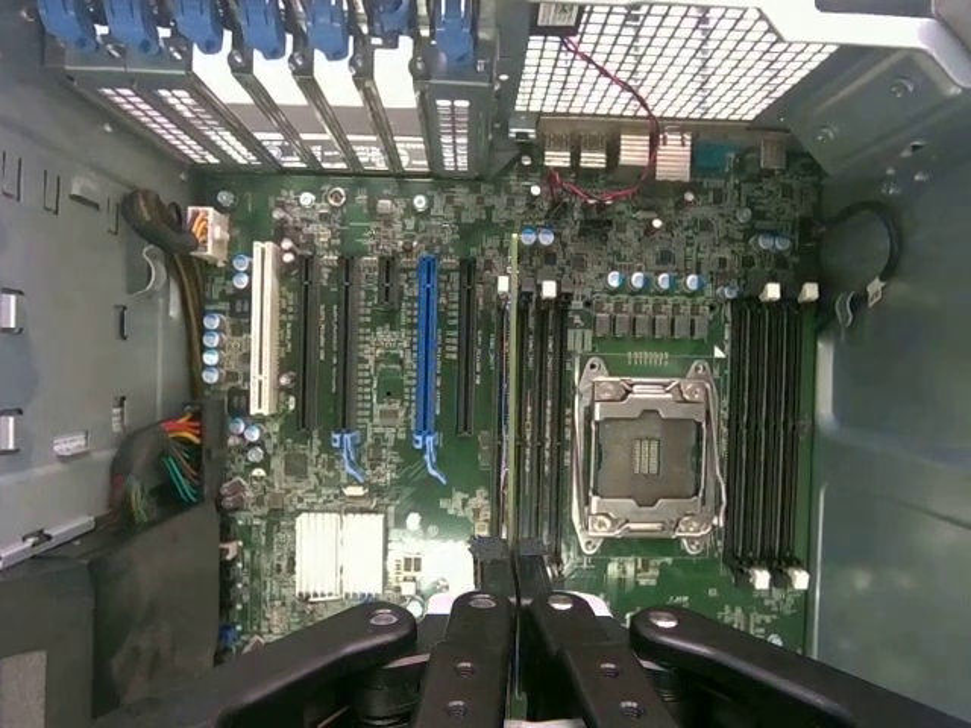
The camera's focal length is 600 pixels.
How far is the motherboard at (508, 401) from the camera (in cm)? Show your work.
True span ≈ 30.4 cm
Endpoints: (228, 402), (811, 401)
Span in the image = √((811 - 228)² + (402 - 401)²) = 583 px
Depth = focal length · true span / span in the image = 600 · 30.4 / 583 = 31.3 cm
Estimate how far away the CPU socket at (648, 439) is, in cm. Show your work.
True span ≈ 8.3 cm
Endpoints: (648, 378), (648, 537)
Span in the image = 537 - 378 = 159 px
Depth = focal length · true span / span in the image = 600 · 8.3 / 159 = 31.3 cm
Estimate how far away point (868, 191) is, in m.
0.275
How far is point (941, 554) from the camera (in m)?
0.232
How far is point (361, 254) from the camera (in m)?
0.308
